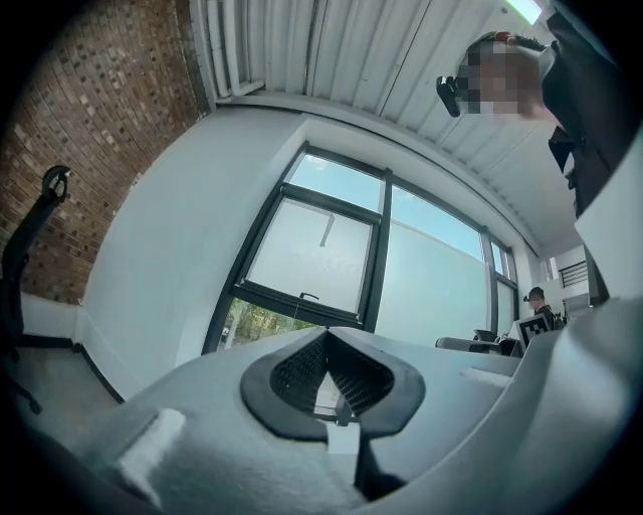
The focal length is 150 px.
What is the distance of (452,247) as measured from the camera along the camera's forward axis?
1288mm

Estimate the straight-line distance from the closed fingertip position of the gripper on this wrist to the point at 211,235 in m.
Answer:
0.770

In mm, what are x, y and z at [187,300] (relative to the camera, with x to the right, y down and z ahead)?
(-562, 203, 485)

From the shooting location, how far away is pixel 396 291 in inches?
39.98

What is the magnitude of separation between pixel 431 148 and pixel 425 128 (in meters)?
0.225

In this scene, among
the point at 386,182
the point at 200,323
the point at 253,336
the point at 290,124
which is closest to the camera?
the point at 200,323

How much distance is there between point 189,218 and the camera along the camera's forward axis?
0.642 metres

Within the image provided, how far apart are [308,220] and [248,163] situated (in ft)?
1.873

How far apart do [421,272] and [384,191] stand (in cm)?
76.7

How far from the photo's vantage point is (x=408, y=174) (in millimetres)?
1363

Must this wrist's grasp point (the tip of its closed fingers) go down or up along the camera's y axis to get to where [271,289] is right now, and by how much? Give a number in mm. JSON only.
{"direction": "down", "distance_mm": 173}

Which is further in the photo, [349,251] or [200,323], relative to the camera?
[349,251]

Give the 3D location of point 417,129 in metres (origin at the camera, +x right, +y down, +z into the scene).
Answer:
(0.939, -1.222, 1.126)

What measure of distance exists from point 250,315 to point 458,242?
6.937 ft

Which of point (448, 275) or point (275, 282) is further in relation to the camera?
point (448, 275)

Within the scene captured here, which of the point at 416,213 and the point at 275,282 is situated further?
the point at 416,213

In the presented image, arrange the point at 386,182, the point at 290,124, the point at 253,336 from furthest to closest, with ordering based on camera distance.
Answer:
the point at 386,182
the point at 290,124
the point at 253,336

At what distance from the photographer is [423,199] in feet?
4.800

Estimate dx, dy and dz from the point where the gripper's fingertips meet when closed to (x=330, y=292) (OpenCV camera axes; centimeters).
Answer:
(3.4, 21.4, 85.4)

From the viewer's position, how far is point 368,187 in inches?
54.51

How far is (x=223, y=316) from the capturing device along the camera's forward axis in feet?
2.534

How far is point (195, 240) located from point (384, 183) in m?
1.522

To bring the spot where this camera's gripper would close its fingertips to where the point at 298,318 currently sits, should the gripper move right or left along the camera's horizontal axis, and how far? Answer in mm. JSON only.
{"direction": "left", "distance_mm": 152}

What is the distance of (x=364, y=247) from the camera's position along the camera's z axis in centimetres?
112.3

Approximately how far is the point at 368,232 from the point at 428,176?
3.163 feet

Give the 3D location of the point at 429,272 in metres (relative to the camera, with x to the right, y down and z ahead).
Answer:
(0.898, 0.178, 1.129)

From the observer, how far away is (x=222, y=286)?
0.761m
